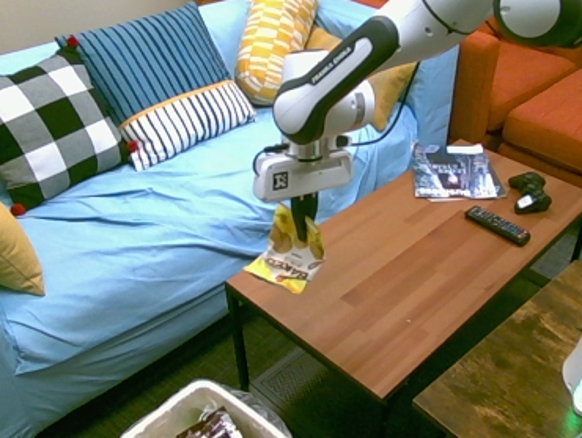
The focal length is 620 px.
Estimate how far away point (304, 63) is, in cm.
102.4
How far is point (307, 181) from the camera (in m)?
1.122
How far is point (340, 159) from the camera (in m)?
1.157
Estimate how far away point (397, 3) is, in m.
0.841
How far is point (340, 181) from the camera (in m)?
1.171
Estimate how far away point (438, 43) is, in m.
0.849
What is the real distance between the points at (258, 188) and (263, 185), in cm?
1.4
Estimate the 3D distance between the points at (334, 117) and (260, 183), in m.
0.201
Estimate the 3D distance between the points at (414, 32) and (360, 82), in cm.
10.3
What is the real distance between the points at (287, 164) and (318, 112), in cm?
19.0
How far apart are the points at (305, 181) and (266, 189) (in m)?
0.082
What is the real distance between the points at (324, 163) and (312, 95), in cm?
24.1
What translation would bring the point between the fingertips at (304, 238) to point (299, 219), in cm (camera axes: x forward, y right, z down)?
-2.9, -0.7, -3.6
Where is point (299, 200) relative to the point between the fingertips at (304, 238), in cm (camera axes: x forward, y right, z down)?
-4.9, -0.5, -7.1
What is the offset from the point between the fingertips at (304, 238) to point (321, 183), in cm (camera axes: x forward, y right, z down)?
-3.8, 3.5, -10.3
